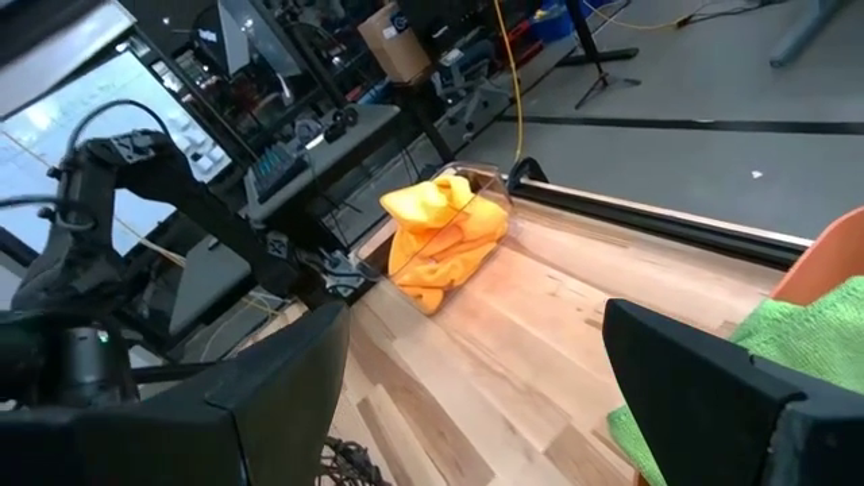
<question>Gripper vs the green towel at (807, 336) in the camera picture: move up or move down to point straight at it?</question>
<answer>down</answer>
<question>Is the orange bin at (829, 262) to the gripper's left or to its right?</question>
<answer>right</answer>
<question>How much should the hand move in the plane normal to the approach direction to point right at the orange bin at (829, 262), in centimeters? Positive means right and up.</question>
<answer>24.4, -5.6</answer>
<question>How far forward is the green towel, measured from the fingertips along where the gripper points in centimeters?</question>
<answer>8.5</answer>
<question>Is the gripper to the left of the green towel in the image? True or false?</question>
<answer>true</answer>
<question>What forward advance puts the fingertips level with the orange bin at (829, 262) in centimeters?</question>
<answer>16.9</answer>
